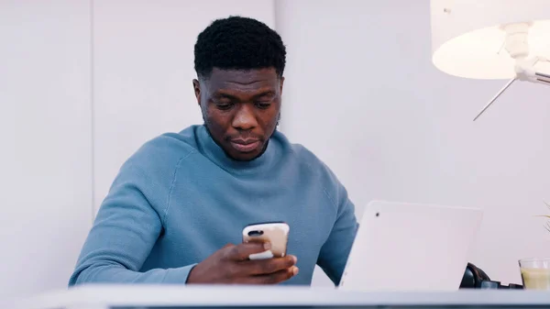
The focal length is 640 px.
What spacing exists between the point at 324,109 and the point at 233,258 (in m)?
1.40

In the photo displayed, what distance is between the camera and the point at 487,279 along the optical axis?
1.57m

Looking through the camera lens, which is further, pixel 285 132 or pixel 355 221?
pixel 285 132

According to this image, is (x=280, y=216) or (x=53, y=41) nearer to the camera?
(x=280, y=216)

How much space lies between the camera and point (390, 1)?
89.9 inches

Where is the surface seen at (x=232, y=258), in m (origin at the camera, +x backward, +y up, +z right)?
(-1.03, -0.17, -0.07)

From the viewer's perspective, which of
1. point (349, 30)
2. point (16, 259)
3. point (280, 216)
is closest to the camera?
point (280, 216)

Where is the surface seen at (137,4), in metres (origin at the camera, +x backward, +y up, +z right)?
(-2.21, 0.52, -0.48)

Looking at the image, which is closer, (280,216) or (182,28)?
(280,216)

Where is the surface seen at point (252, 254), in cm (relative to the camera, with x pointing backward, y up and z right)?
(-102, -16, -4)

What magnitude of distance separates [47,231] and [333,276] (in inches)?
35.6

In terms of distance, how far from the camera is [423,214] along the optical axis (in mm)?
1093

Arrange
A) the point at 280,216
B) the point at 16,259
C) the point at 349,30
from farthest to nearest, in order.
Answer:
the point at 349,30 > the point at 16,259 > the point at 280,216

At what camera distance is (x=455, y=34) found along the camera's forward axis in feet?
4.47

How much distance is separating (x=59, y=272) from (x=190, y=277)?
1.11m

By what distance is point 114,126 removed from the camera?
2102 mm

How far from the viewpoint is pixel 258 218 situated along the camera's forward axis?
1.57m

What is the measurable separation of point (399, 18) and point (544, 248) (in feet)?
3.01

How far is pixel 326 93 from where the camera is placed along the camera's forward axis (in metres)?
2.37

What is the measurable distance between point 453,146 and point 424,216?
41.8 inches

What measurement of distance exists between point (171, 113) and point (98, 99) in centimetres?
25

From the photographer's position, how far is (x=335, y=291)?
23.7 inches

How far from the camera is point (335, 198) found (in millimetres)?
1745
